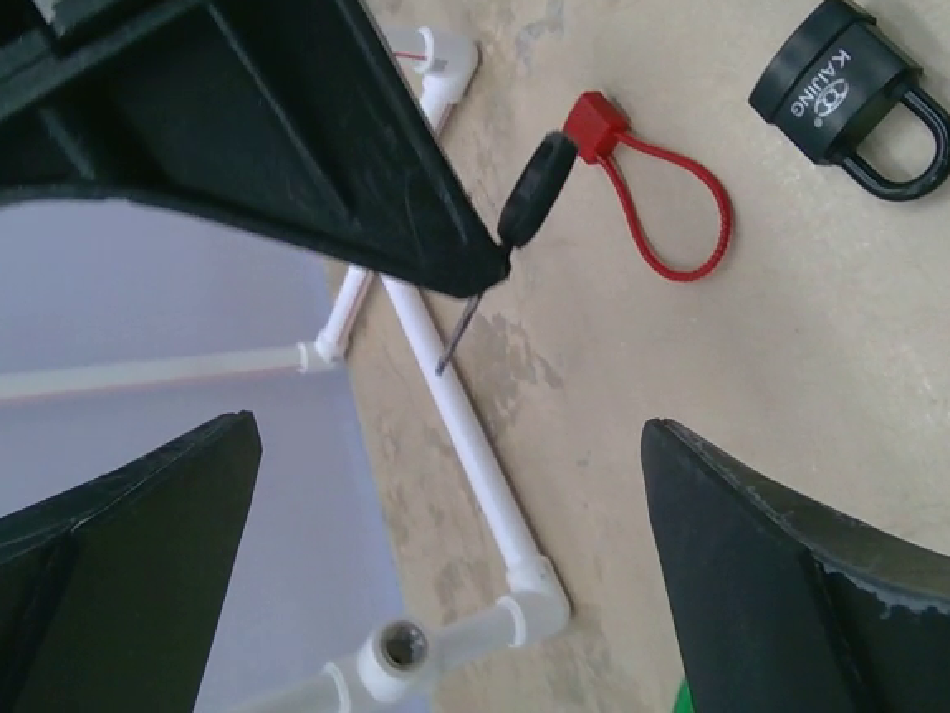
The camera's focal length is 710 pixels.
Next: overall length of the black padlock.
Around 3.4 inches long.
